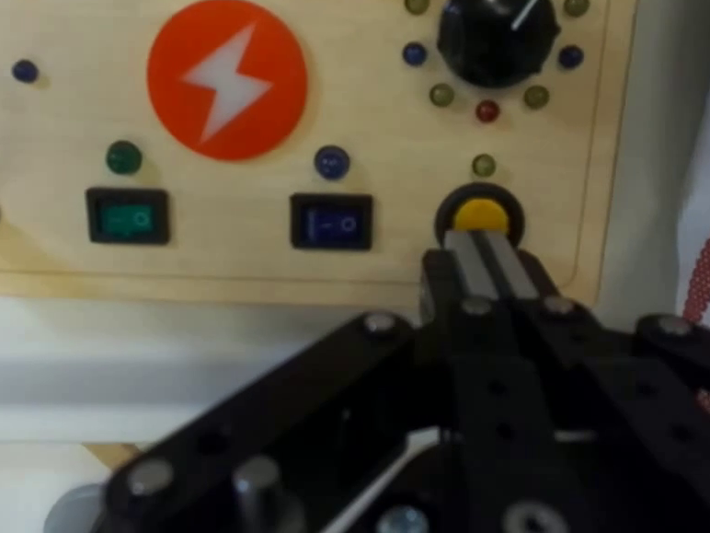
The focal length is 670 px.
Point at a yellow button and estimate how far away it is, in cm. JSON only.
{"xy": [482, 215], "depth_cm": 17.1}
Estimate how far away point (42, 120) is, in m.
0.172
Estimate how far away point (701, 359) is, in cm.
11.3
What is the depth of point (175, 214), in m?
0.178
